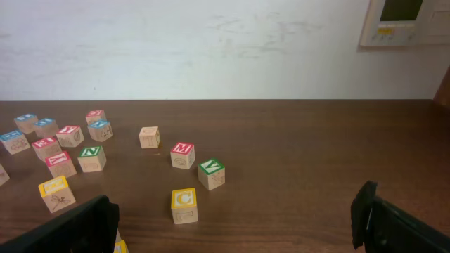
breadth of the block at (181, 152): 1.5 inches
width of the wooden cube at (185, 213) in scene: 1.2 inches
